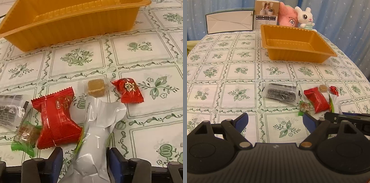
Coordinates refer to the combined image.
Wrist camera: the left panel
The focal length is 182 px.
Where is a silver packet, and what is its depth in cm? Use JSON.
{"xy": [94, 154], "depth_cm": 13.1}
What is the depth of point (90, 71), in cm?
24.8
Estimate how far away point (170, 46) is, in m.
0.246
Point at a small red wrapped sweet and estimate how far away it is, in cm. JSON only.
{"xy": [128, 90], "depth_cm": 19.2}
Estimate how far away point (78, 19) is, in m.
0.259
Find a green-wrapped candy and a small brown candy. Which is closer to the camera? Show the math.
Green-wrapped candy: pixel (25, 136), depth ≈ 18.9 cm
Small brown candy: pixel (96, 86), depth ≈ 21.4 cm
Depths: 18.9 < 21.4
Answer: green-wrapped candy
